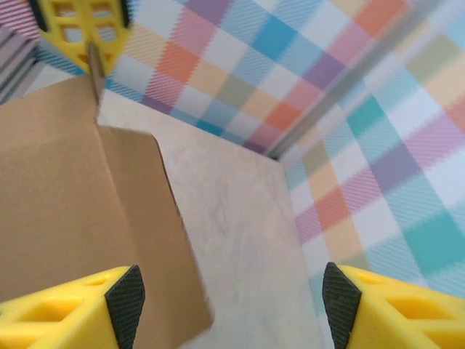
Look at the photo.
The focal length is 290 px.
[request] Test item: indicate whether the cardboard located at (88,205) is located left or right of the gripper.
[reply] My answer: left.
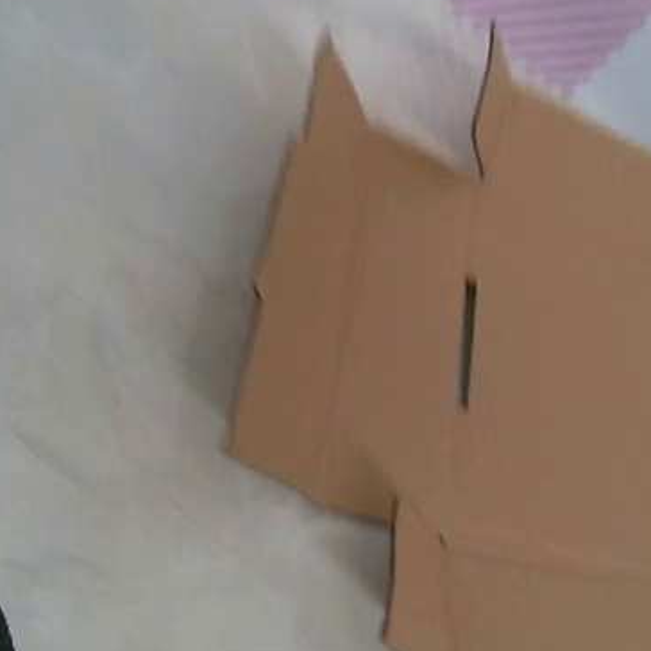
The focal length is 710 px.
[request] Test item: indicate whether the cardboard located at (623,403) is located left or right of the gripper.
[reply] My answer: right.
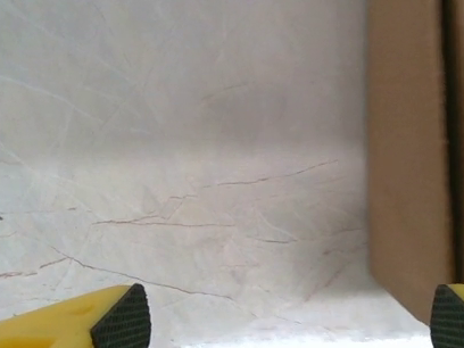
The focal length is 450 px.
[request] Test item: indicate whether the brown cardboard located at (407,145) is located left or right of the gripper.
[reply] My answer: right.
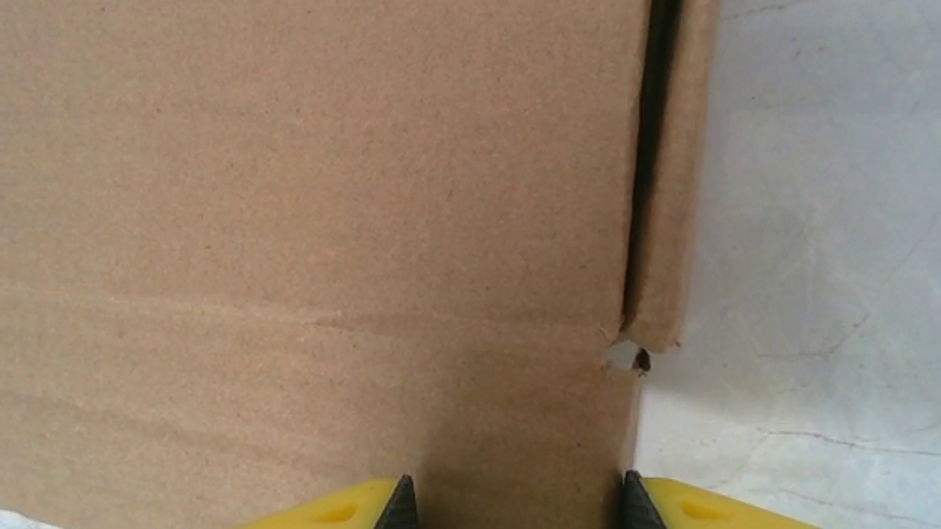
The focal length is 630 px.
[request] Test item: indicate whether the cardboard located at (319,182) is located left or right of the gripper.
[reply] My answer: left.
